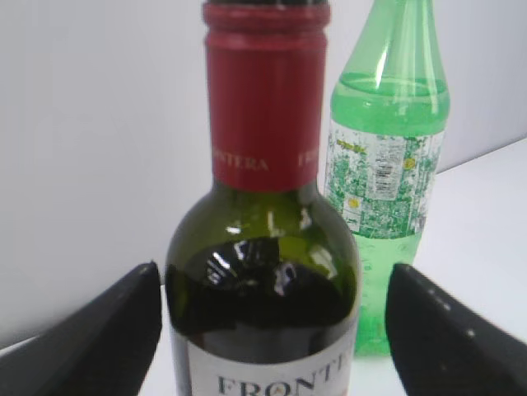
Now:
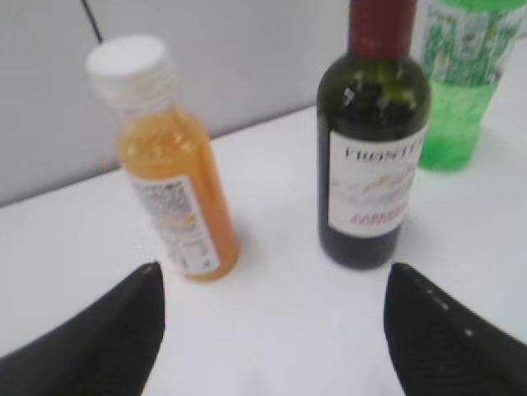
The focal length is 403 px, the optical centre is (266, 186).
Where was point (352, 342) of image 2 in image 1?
out of view
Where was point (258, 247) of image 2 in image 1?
out of view
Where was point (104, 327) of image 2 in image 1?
on the gripper
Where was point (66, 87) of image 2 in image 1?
out of view
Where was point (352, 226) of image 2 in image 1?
out of view
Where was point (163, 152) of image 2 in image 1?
out of view
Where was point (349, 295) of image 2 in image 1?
out of view
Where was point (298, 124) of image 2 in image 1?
hidden
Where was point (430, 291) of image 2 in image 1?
on the gripper
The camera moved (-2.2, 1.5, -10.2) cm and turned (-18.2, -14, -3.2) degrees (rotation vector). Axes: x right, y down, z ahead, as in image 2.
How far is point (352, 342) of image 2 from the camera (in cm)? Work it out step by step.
In image 1: out of view, so can't triangulate
Depth ≈ 27.0 cm
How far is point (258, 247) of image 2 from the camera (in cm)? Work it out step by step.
In image 1: out of view, so can't triangulate
Depth ≈ 33.1 cm
